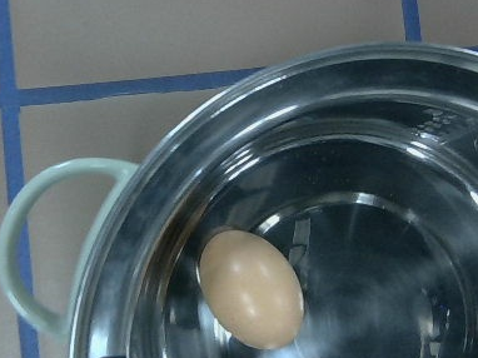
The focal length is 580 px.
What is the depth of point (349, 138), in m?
0.29
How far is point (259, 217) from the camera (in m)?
0.30
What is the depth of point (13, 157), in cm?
33.9
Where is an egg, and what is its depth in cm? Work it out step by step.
Location: (249, 282)
Edge pixels: (206, 244), (295, 333)
Span in the image = √((295 - 206)² + (333 - 244)²) = 126 px
Actual span ≈ 6.1 cm
Depth = focal length × actual span / span in the image = 580 × 6.1 / 126 = 28.1 cm
